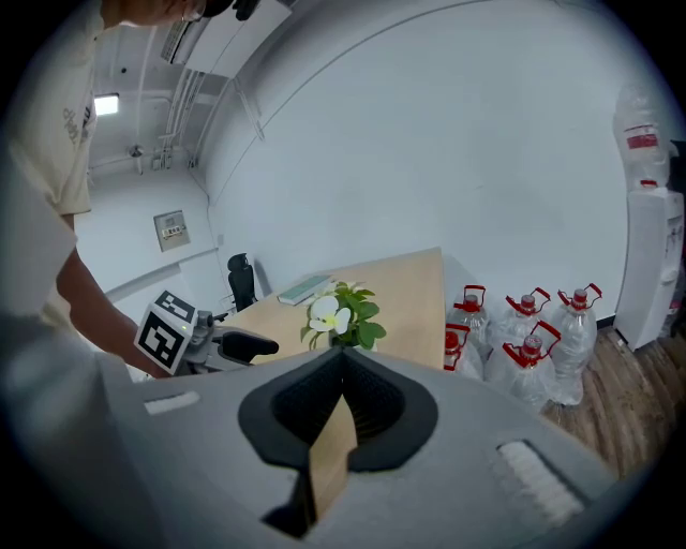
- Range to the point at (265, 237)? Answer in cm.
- About 150.2 centimetres
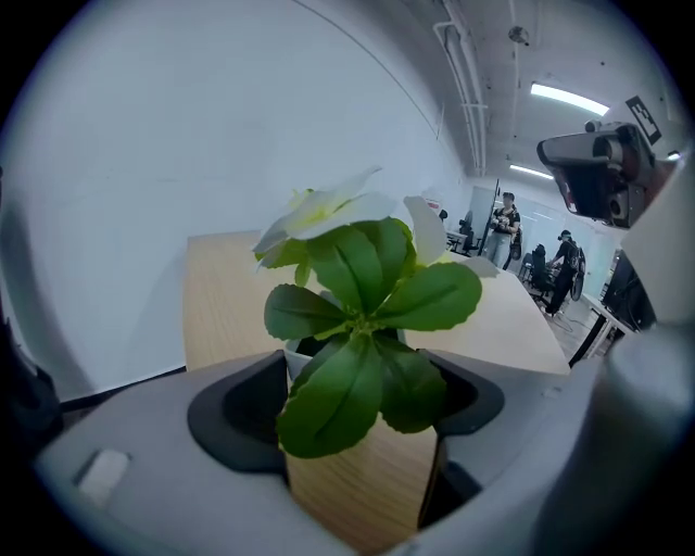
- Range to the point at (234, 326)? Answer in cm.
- About 15.5 centimetres
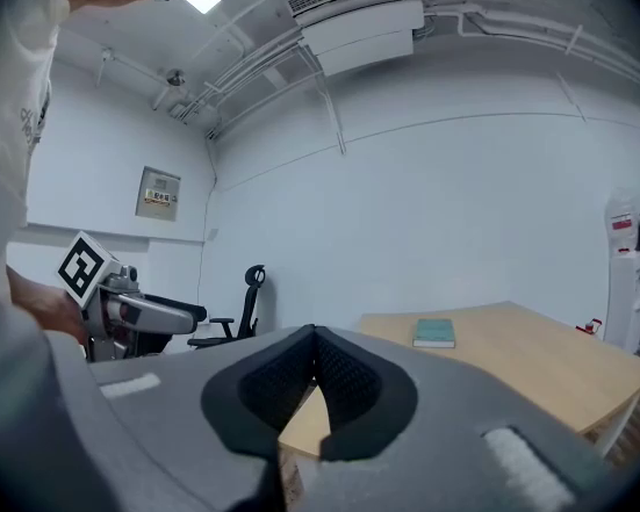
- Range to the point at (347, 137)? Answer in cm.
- About 128.0 centimetres
